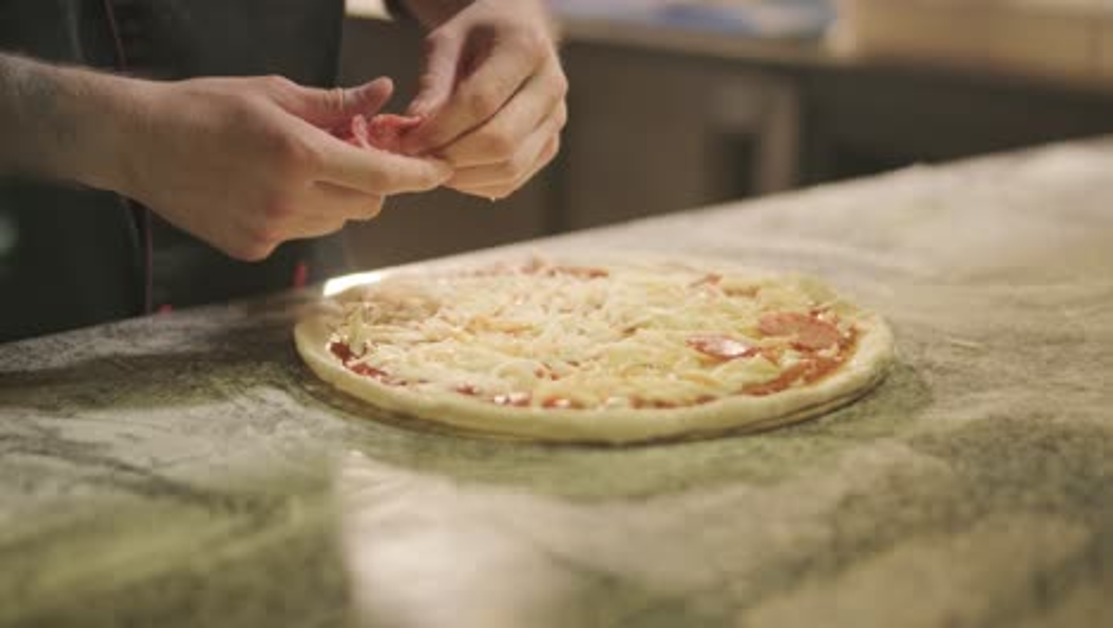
[request] How far away does the pizza dough sit from the point where this was shot?
A: 20.1 inches
B: 42.4 inches
C: 9.5 inches
[reply] B
[request] How far is pixel [571, 396] from me, looking through this camera?
A: 68.6 inches
B: 23.2 inches
C: 13.5 inches
D: 39.9 inches
[reply] D
[request] What depth would a depth sensor at the camera report for pixel [824, 503]?
A: 36.2 inches
B: 19.6 inches
[reply] A
[request] I want to know how far pixel [731, 455] is from the camera.
A: 38.4 inches
B: 75.1 inches
[reply] A
[request] From this vantage point, how far off is pixel [219, 484]?
A: 37.1 inches
B: 358.6 inches
C: 168.4 inches
D: 79.0 inches
[reply] A
[request] Calculate the distance from pixel [731, 455] to the pizza dough at [595, 350].
A: 5.0 inches
B: 8.1 inches
C: 21.0 inches
D: 13.0 inches
[reply] A
